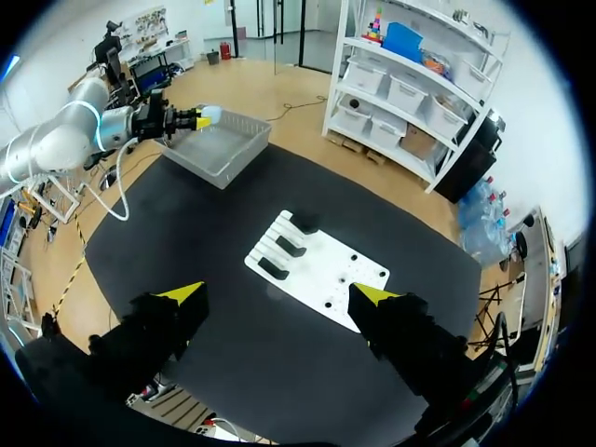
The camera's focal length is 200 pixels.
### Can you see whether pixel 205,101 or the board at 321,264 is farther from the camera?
pixel 205,101

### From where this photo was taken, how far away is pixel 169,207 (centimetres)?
46.9

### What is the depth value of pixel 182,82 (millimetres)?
2541

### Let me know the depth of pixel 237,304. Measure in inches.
14.5

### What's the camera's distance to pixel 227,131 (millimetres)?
626

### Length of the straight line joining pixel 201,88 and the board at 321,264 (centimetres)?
316.7

